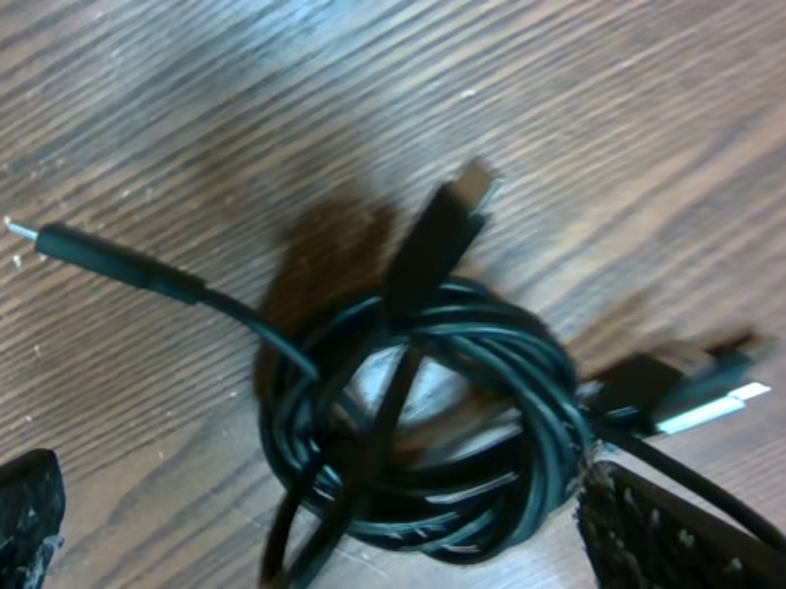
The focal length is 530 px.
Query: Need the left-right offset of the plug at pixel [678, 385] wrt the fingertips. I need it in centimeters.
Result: For the plug at pixel [678, 385]: 11.2 cm to the right.
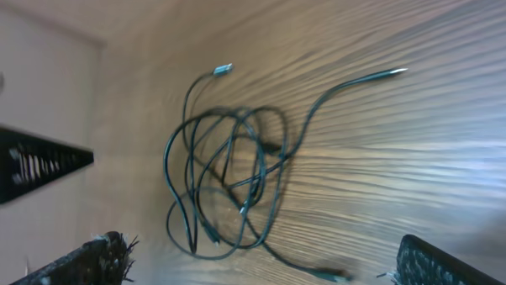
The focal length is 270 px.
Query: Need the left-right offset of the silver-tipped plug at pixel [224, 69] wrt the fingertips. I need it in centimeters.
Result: For the silver-tipped plug at pixel [224, 69]: 6.9 cm to the left.
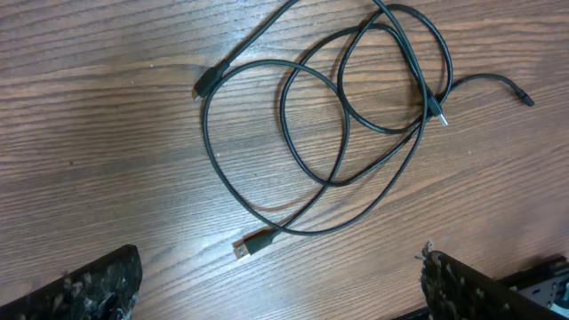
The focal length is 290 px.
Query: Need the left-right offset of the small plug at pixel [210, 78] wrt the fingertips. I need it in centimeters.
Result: For the small plug at pixel [210, 78]: 5.9 cm to the left.
